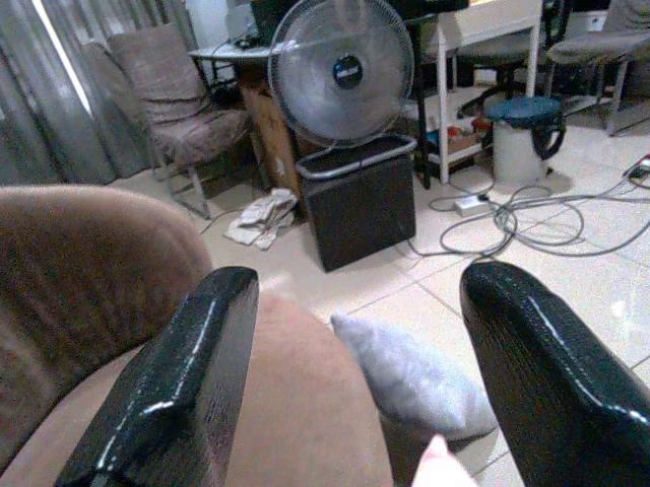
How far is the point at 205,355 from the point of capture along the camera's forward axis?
2.57 inches

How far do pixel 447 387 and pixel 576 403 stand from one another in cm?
63.4

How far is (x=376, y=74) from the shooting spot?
1285 mm

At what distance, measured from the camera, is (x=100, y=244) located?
26.27 inches

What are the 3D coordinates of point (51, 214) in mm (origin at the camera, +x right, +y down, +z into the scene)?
(-428, -44, 647)

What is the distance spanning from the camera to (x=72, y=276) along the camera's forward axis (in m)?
0.66

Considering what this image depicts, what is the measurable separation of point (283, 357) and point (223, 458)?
0.57 metres

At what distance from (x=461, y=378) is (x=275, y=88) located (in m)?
0.97

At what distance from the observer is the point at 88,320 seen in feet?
2.22

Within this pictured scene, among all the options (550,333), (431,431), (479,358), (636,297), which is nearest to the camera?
(550,333)

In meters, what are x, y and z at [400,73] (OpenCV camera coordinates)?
(0.237, -0.536, 1.307)

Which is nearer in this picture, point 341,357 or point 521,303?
point 521,303

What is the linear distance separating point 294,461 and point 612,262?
3.793 ft

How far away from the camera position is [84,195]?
26.97 inches

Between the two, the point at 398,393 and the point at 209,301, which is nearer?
the point at 209,301

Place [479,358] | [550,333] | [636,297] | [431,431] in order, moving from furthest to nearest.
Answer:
[636,297], [431,431], [479,358], [550,333]

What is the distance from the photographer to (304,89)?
125.2 centimetres

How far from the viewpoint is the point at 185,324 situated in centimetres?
7.0

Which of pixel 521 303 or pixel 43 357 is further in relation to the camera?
pixel 43 357

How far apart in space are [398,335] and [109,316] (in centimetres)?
48.9

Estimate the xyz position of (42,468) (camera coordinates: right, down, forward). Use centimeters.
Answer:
(-37.2, 29.7, 55.0)

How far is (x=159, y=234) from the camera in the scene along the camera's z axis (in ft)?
2.33

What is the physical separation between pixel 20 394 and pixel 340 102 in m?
1.06
